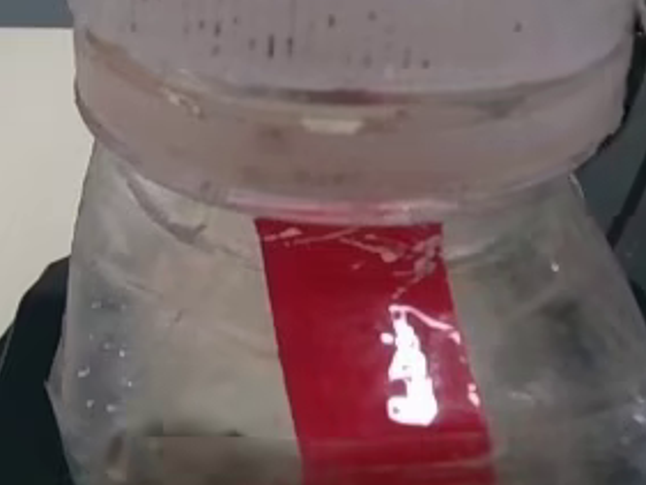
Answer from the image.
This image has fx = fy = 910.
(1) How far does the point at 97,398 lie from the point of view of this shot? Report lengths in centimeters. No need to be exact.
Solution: 6 centimeters.
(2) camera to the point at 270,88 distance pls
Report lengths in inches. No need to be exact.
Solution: It's 2 inches away.
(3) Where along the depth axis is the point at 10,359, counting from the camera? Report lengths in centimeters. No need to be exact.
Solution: I'd say 7 centimeters.
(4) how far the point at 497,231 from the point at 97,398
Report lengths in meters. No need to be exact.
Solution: approx 0.03 meters
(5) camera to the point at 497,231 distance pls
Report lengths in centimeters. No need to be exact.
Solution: Its depth is about 6 centimeters.
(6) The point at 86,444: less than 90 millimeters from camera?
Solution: yes
